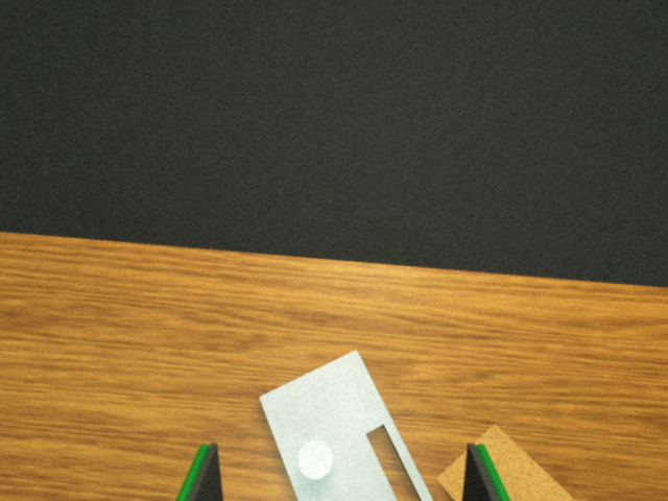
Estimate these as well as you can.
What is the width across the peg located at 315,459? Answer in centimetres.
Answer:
2.7 centimetres.
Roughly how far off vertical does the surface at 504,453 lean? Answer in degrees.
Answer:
67 deg.
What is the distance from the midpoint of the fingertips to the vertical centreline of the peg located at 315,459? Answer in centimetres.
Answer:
1.2 centimetres.
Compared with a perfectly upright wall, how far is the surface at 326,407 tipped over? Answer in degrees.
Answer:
90 deg.
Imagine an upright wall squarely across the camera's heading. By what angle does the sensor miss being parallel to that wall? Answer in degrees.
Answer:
63 deg.
